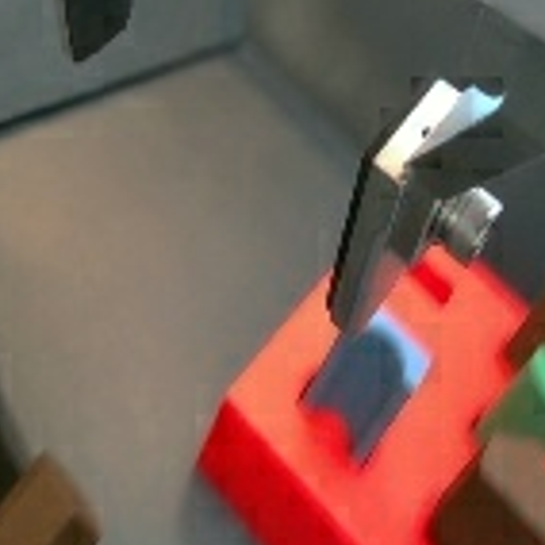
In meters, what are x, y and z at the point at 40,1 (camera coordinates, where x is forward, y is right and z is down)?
(0.424, -0.173, -0.152)

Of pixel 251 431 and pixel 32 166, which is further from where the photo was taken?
pixel 32 166

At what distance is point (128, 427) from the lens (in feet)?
1.056

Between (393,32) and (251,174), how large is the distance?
6.61 inches

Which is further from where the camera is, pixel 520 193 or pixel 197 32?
pixel 197 32

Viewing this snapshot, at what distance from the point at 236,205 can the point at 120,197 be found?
0.093 meters

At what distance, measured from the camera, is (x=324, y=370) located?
1.000ft

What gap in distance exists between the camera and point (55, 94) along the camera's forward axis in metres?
0.435

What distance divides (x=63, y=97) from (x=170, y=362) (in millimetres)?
191

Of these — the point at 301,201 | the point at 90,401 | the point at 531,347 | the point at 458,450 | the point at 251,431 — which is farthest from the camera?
the point at 301,201

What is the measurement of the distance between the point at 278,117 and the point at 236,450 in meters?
0.312

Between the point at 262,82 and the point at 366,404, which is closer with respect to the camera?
the point at 366,404

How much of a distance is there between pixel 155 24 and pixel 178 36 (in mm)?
28

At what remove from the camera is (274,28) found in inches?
23.71

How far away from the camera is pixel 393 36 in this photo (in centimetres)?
55.1

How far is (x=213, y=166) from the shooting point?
18.93 inches

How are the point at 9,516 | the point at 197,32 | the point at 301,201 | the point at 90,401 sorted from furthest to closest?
the point at 197,32 → the point at 301,201 → the point at 90,401 → the point at 9,516

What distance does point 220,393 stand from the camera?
14.24 inches

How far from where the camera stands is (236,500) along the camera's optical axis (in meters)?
0.320

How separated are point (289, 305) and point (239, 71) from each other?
0.745 feet

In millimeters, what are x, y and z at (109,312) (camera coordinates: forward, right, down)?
(359, -100, 19)

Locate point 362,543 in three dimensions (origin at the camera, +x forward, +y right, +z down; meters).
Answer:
(0.286, 0.041, 0.094)

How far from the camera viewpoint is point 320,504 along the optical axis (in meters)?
0.288
